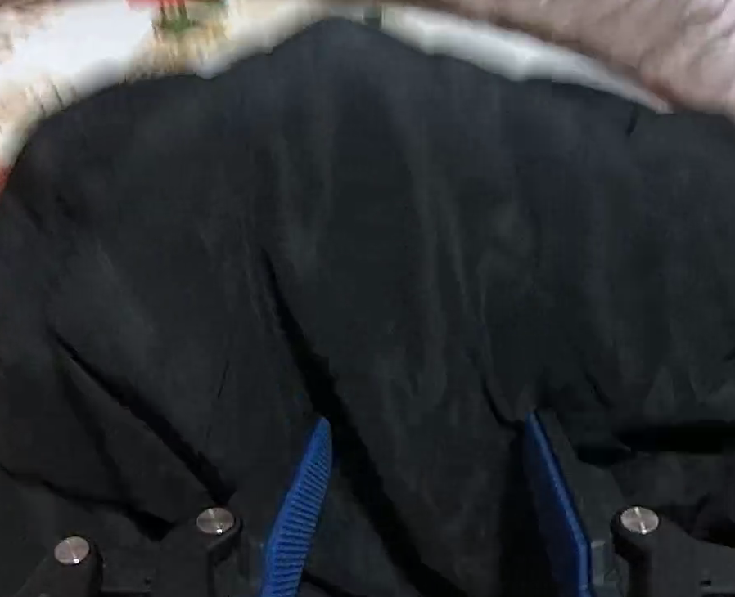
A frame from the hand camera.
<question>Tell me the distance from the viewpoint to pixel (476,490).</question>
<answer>Looks like 4.5 in.</answer>
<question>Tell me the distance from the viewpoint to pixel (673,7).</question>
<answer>Looks like 14.7 in.</answer>
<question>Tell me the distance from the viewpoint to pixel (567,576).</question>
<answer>Looks like 2.7 in.</answer>
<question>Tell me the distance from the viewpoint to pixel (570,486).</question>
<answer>Looks like 3.3 in.</answer>
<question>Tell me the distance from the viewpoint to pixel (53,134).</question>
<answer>Looks like 5.8 in.</answer>
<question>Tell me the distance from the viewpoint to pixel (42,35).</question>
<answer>Looks like 11.7 in.</answer>
